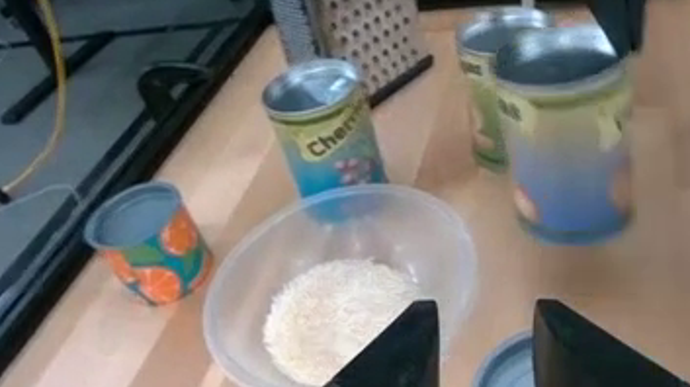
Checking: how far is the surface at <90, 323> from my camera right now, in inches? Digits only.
17.9

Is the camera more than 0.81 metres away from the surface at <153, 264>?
no

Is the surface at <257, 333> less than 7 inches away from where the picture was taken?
no

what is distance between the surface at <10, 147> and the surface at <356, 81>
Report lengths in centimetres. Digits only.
274.1

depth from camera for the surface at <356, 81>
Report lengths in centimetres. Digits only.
42.3

